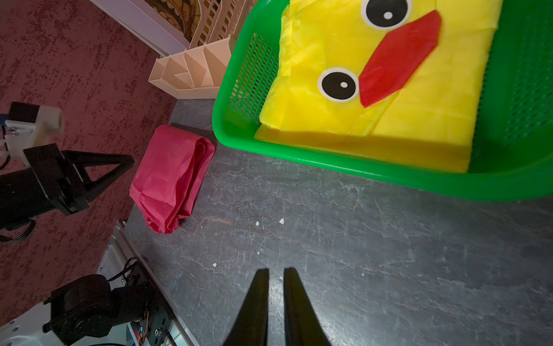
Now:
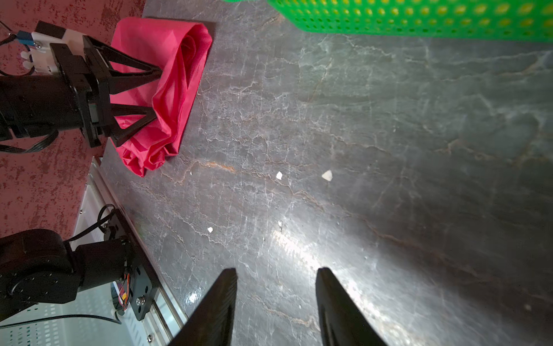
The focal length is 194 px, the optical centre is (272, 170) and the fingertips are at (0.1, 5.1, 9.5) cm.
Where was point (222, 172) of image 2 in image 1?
[223, 224]
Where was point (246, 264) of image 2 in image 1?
[239, 284]
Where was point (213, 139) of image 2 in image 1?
[217, 203]
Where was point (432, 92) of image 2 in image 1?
[322, 178]
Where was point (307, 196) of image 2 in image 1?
[272, 234]
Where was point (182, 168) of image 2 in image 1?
[195, 224]
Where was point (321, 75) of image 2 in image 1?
[276, 167]
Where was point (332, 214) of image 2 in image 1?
[285, 243]
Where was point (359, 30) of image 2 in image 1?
[290, 146]
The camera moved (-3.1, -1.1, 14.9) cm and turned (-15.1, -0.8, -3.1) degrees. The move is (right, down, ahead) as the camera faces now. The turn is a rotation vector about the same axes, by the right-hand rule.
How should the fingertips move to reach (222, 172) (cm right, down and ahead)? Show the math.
In image 1: (223, 224)
Lens distortion: small
Corrected for the turn = (223, 224) rotated by (15.1, 0.8, 3.1) degrees = (226, 169)
Disparity in x = 226 - 222 = 4 px, too small to triangulate
Depth by eye: about 24.2 cm
Right of the camera = (x - centre x) * depth / focal length = (222 - 272) * 24.2 / 194 = -6.2 cm
Down from the camera = (y - centre y) * depth / focal length = (172 - 170) * 24.2 / 194 = 0.2 cm
From the fingertips = (right, down, depth) - fingertips = (-6.2, 0.2, 24.2) - (0.1, 5.1, 9.5) = (-6.3, -4.9, 14.7) cm
If I closed now, would that point be between the fingertips? no
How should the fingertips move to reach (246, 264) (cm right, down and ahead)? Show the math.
In image 1: (239, 284)
Lens distortion: small, but non-square pixels can throw off triangulation
Depth by eye: about 20.8 cm
Right of the camera: about -2.8 cm
Down from the camera: about 9.4 cm
From the fingertips = (right, down, depth) - fingertips = (-2.8, 9.4, 20.8) - (0.1, 5.1, 9.5) = (-2.9, 4.3, 11.3) cm
If I closed now, would that point be between the fingertips? no
